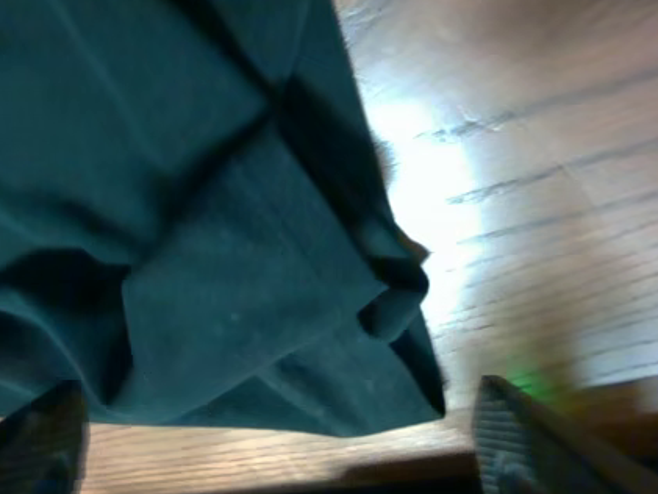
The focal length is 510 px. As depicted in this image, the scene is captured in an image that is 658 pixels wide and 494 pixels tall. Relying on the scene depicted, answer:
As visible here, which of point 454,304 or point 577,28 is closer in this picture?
point 577,28

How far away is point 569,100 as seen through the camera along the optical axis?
5.82 inches

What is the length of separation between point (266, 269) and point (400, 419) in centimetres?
9.5

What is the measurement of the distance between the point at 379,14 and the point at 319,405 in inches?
5.43

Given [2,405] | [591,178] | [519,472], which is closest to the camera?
[519,472]

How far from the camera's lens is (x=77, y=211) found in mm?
186

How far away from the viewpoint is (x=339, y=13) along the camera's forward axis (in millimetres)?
142

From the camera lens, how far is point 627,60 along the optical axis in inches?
5.52

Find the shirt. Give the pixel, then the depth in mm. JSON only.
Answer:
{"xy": [250, 283], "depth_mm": 157}

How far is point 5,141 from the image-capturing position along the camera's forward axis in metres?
0.174

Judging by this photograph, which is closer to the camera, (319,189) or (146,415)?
(319,189)

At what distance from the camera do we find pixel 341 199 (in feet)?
0.527

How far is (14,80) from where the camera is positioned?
6.31 inches

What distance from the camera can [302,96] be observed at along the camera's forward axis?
0.156m

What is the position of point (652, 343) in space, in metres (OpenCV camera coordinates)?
(0.112, 0.033, 0.189)

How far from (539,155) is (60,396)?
0.465 ft

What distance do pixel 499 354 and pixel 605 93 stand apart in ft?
0.330

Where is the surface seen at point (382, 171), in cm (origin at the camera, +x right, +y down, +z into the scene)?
(1.7, -2.5, 16.7)
